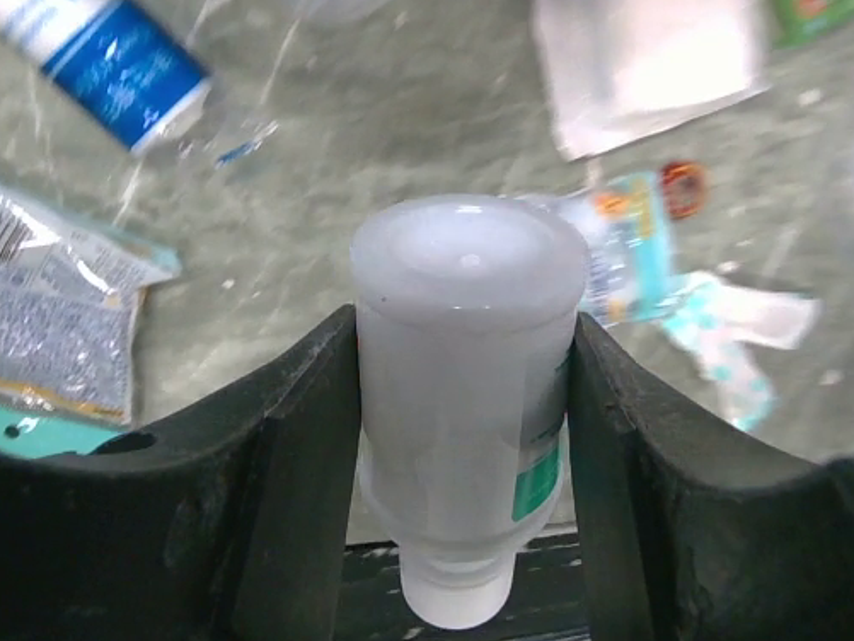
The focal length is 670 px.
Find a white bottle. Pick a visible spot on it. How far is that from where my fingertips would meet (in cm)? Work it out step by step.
Where the fingertips would meet: pixel (503, 329), depth: about 14.9 cm
White bottle: pixel (471, 282), depth: about 11.4 cm
Ahead = object depth - fingertip depth = 11.4 - 14.9 = -3.5 cm
Right of the fingertips: about -0.6 cm
Down from the fingertips: about -1.2 cm
Straight-line distance = sqrt(ahead^2 + right^2 + down^2) = sqrt((-3.5)^2 + (-0.6)^2 + (-1.2)^2) = 3.7 cm
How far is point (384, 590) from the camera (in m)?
0.303
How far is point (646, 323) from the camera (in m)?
0.325
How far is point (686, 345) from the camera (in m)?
0.322
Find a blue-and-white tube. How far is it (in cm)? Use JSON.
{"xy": [96, 45], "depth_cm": 19.7}
